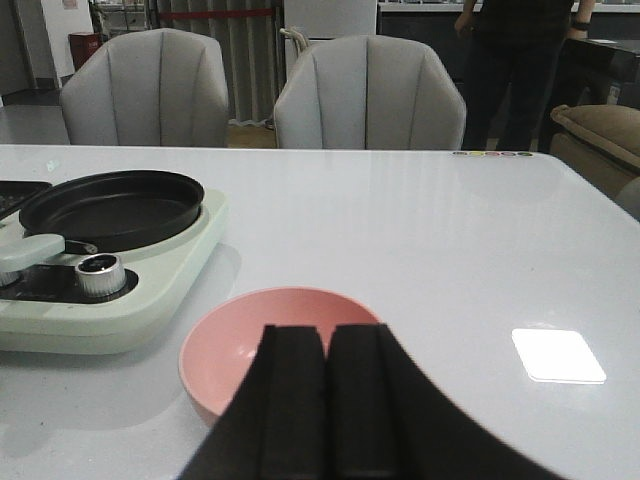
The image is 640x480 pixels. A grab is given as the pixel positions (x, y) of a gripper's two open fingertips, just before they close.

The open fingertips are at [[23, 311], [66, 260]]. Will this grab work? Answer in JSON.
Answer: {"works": false, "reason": "misses"}

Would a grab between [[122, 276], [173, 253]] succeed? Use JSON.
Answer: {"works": false, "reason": "finger_hits_object"}

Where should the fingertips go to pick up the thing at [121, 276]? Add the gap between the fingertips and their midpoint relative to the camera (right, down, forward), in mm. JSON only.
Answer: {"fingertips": [[61, 289], [140, 274]], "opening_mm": 54, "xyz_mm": [-162, 40, 374]}

